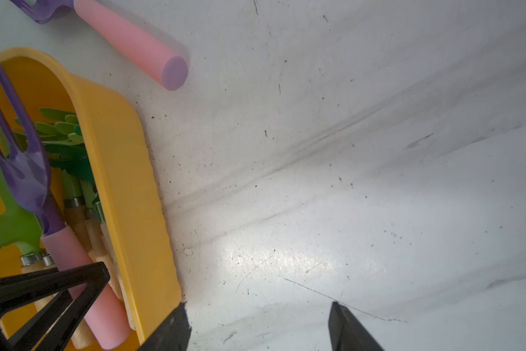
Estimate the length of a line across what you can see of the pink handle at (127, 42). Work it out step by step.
Actual span ~ 2.2 cm
Edge pixels: (120, 51), (139, 28)
Apparent span = sqrt((139 - 120)**2 + (51 - 28)**2) = 30 px
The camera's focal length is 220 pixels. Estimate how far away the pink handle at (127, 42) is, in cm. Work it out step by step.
Depth = focal length * actual span / apparent span = 220 * 2.2 / 30 = 16.1 cm
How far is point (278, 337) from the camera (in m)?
0.202
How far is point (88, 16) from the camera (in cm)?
17.1
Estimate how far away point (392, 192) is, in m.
0.155
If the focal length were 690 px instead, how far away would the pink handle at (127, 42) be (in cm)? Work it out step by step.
Depth = focal length * actual span / apparent span = 690 * 2.2 / 30 = 50.6 cm
